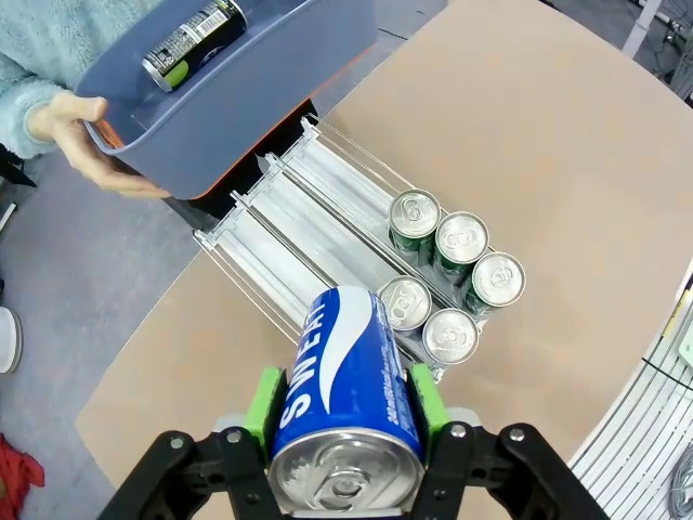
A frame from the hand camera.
### How far is the spot at pixel (367, 262) to the blue can at (348, 363), in cm?
From the spot at pixel (367, 262) to the blue can at (348, 363) it is 38.7 cm.

### Estimate the true distance between the spot at pixel (459, 17) and the spot at pixel (325, 121). Use cm.
The spot at pixel (459, 17) and the spot at pixel (325, 121) are 33.1 cm apart.

### Distance of the blue can at (348, 363) from the lens, in cm?
The blue can at (348, 363) is at a depth of 13.2 cm.

